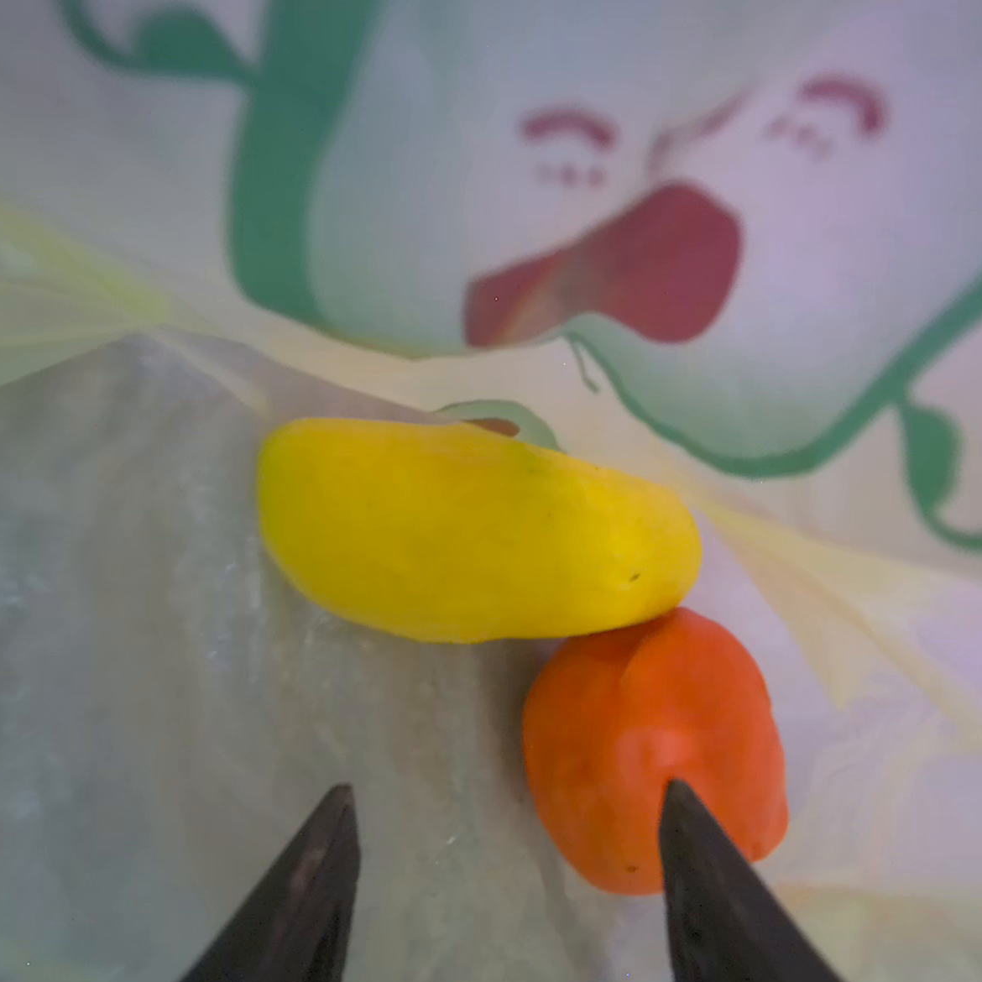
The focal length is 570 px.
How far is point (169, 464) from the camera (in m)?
0.135
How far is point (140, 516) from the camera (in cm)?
13.0
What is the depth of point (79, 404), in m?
0.126
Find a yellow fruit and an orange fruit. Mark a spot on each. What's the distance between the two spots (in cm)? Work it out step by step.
Yellow fruit: at (472, 531), depth ≈ 13.4 cm
Orange fruit: at (654, 749), depth ≈ 14.3 cm
Gap in the image plane ≈ 7.0 cm
Depth gap = 14.3 − 13.4 = 0.9 cm
Total distance = √(gap in the image plane² + depth gap²) = √(7.0² + 0.9²) = 7.1 cm
